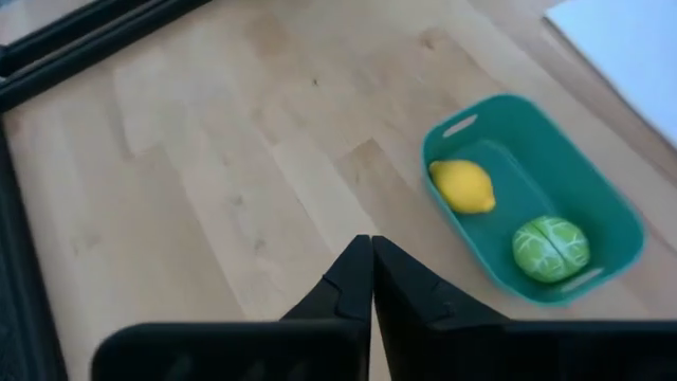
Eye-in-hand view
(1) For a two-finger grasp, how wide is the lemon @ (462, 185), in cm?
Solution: 4.3
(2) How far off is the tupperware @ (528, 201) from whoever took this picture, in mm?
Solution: 298
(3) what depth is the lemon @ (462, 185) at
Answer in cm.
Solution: 26.7
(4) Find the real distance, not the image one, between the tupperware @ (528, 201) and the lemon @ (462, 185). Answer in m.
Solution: 0.076
